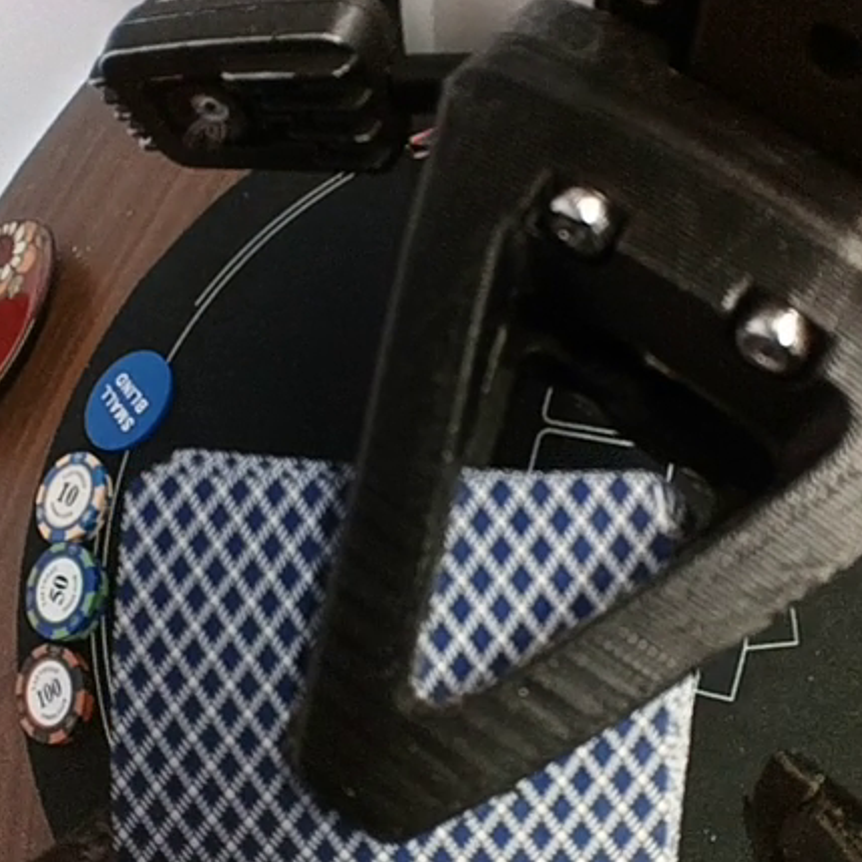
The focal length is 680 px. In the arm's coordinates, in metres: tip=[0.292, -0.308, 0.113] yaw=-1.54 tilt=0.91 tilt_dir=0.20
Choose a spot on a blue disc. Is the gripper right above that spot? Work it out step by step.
Blue disc: pixel (129, 400)
Spot straight below the gripper: (487, 797)
Offset right in the image ≈ -0.178 m
Offset up in the image ≈ 0.143 m
Image right, in the arm's axes = (cos(yaw), sin(yaw)) = (cos(-1.54), sin(-1.54)) = (0.031, -1.000)
Image up, in the arm's axes = (-sin(yaw), cos(yaw)) = (1.000, 0.031)
Move = offset right × image right + offset up × image up = -0.178 × (0.031, -1.000) + 0.143 × (1.000, 0.031) = (0.137, 0.182) m
Target = tip + move = (0.292, -0.308) + (0.137, 0.182) = (0.429, -0.126) m
Length of the move = √(0.137² + 0.182²) = 0.228 m
Lined up (within 0.02 m)? 0.228 ≥ 0.02, so no
